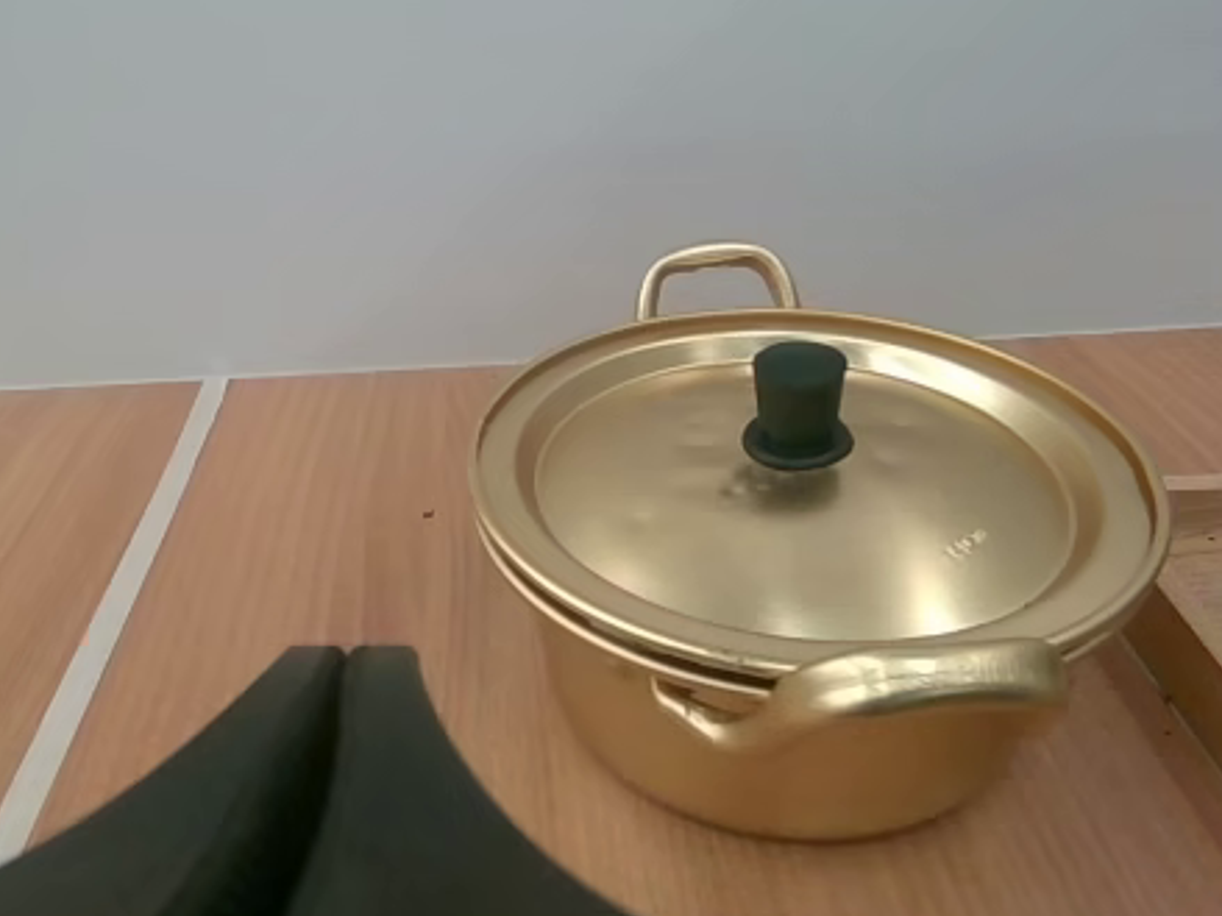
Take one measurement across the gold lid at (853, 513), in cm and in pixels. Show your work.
True span ≈ 16.8 cm
Edge pixels: (522, 372), (1111, 624)
Span in the image = sqrt((1111 - 522)^2 + (624 - 372)^2) = 641 px
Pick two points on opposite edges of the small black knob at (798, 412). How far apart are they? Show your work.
True span ≈ 3.2 cm
Edge pixels: (798, 341), (798, 469)
Span in the image = 469 - 341 = 128 px
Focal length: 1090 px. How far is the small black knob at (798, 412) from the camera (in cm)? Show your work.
Distance from the camera = focal length * true span / span in the image = 1090 * 3.2 / 128 = 27.2 cm
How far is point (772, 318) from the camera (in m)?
0.348
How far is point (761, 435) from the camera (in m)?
0.274
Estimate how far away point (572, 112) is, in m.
0.438
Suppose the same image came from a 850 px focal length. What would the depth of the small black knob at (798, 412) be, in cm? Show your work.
Distance from the camera = focal length * true span / span in the image = 850 * 3.2 / 128 = 21.2 cm
